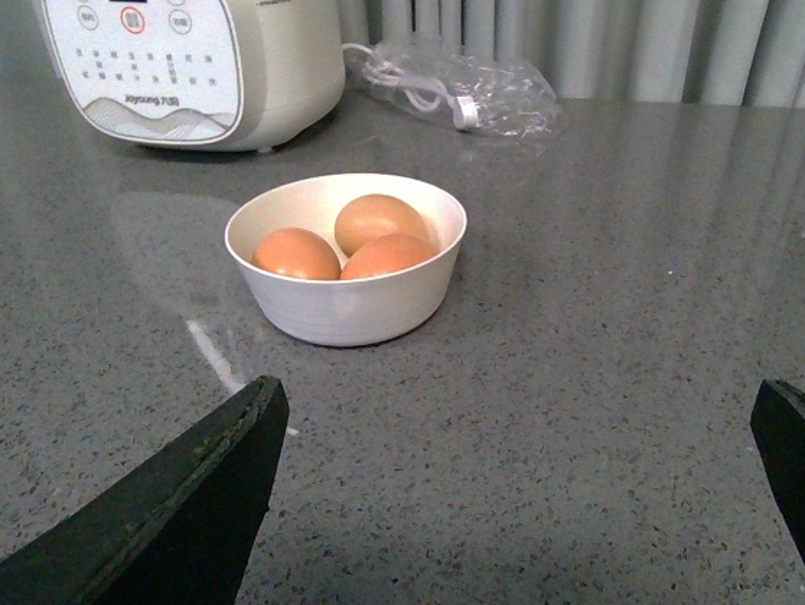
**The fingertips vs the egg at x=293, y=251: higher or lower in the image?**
lower

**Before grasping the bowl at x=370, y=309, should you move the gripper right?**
no

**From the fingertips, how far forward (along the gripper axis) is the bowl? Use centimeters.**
around 13.4 centimeters

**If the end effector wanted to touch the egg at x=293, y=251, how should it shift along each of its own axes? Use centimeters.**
8.7 centimeters to the left, 5.9 centimeters down, 15.8 centimeters forward

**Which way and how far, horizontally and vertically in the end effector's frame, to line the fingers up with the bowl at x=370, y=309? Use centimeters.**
4.9 centimeters to the left, 7.5 centimeters down

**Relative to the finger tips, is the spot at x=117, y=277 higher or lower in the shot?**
higher

